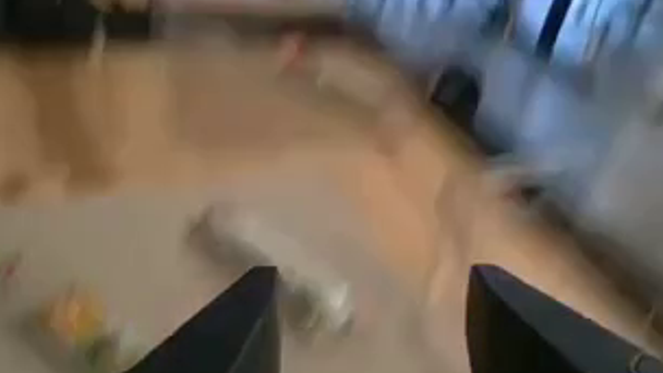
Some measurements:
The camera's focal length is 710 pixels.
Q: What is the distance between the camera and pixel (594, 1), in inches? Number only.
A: 155
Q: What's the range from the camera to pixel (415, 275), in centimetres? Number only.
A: 50
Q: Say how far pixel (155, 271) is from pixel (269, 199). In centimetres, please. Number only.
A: 12
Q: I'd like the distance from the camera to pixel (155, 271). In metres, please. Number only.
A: 0.45
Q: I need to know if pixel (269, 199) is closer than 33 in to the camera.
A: yes
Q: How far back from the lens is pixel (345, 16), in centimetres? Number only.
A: 85
